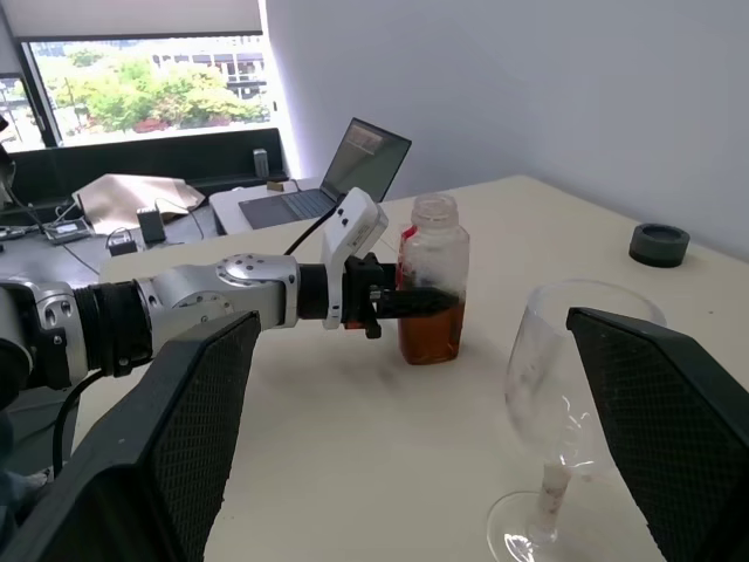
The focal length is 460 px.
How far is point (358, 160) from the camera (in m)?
1.027
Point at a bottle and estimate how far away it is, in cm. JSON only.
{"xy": [433, 260], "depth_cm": 37.0}
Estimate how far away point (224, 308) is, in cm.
33.5
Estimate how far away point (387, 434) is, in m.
0.358
